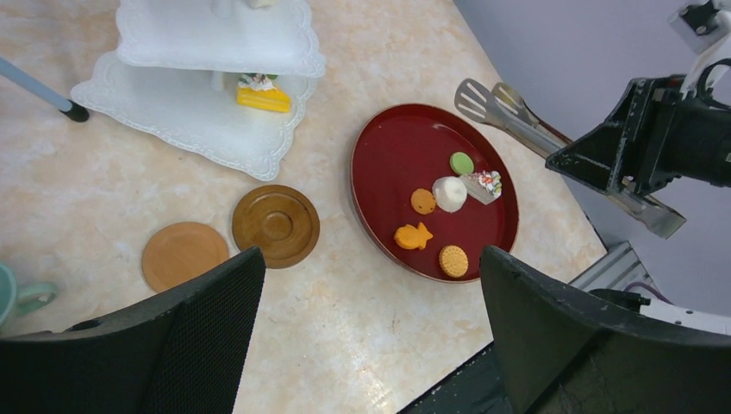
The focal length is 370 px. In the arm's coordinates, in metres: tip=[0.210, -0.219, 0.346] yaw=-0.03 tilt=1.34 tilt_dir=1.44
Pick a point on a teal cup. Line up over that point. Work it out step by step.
Teal cup: at (26, 297)
Where the gripper would land: (259, 340)
Error right in the image ≈ -0.206 m
Error up in the image ≈ 0.021 m
Image right, in the arm's axes = (cos(yaw), sin(yaw)) = (cos(-0.03), sin(-0.03)) = (1.000, -0.030)
Image up, in the arm's axes = (-sin(yaw), cos(yaw)) = (0.030, 1.000)
Move = error right × image right + error up × image up = -0.206 × (1.000, -0.030) + 0.021 × (0.030, 1.000) = (-0.205, 0.027) m
New position = tip + move = (0.210, -0.219) + (-0.205, 0.027) = (0.005, -0.192) m
Distance to move = √((-0.205)² + 0.027²) = 0.207 m
Lined up already (within 0.02 m)? 0.207 ≥ 0.02, so no
